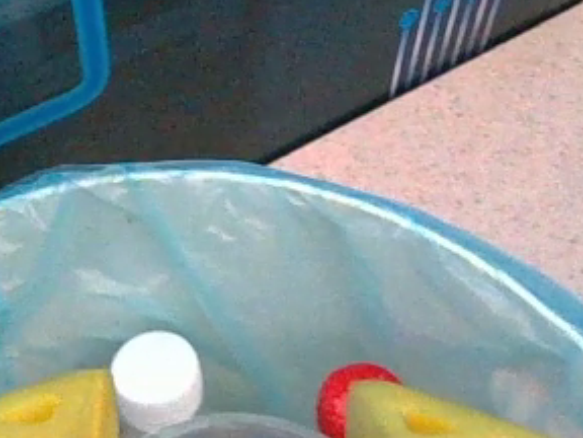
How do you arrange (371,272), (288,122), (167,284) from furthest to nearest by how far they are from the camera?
(288,122)
(167,284)
(371,272)

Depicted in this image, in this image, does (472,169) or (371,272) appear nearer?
(371,272)

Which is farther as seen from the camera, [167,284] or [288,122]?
[288,122]

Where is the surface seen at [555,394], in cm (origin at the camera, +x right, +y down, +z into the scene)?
(7.1, 4.7, 22.8)

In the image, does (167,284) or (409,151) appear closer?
(167,284)

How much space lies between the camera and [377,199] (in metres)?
0.24

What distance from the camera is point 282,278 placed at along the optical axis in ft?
0.91

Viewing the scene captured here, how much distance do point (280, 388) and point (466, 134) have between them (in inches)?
16.14

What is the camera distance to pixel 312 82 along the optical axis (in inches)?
23.65

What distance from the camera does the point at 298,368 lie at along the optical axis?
303 mm

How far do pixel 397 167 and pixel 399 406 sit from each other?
22.32 inches

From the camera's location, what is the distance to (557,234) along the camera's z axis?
61.9cm

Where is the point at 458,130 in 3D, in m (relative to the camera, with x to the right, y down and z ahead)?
(0.139, -0.075, 0.672)

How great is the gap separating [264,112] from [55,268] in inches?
13.89

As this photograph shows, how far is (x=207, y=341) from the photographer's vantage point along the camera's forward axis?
0.984 feet

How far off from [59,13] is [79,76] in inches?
1.92

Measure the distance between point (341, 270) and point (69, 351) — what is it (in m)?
0.11

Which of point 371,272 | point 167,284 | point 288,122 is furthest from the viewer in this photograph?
point 288,122

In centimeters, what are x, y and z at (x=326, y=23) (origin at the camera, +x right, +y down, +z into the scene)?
(2.5, -14.1, 56.0)

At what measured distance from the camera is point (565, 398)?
22.5 cm

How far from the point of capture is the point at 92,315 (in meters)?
0.28

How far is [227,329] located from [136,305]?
3.5cm

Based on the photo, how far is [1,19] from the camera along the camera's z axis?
1.253ft
